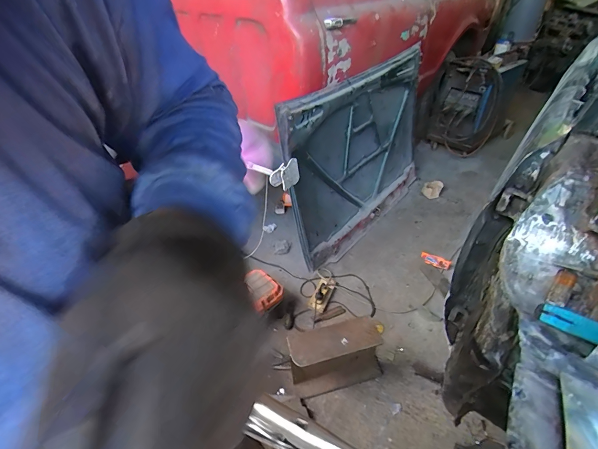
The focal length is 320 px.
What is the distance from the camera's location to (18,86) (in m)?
0.162

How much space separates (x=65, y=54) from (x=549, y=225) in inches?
25.88

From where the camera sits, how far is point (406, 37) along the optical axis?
1702mm

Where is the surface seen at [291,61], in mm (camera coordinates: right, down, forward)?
(-32, -667, 1322)

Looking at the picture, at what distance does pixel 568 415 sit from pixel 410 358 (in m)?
1.176

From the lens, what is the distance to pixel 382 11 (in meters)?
1.508

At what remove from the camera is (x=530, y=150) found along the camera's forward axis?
1.968 feet

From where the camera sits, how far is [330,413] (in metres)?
1.218

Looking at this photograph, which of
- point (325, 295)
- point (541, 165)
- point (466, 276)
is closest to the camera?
point (541, 165)

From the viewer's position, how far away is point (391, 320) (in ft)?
5.037

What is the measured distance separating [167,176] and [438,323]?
1528mm

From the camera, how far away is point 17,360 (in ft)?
0.621

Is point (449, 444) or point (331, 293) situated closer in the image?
point (449, 444)

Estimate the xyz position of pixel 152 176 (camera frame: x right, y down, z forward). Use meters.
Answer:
(-0.096, -0.031, 0.211)

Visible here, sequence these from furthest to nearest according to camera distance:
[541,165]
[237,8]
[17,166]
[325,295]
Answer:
[325,295] → [237,8] → [541,165] → [17,166]

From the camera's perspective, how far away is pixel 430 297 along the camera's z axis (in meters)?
1.580

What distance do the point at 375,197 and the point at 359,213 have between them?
0.190 meters

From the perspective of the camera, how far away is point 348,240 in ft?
6.254

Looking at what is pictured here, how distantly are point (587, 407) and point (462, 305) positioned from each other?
55.8cm

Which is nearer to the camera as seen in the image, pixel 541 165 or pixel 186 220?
pixel 186 220

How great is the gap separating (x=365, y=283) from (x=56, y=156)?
163.2 cm

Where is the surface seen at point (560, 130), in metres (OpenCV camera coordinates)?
(0.479, -0.173, 0.590)
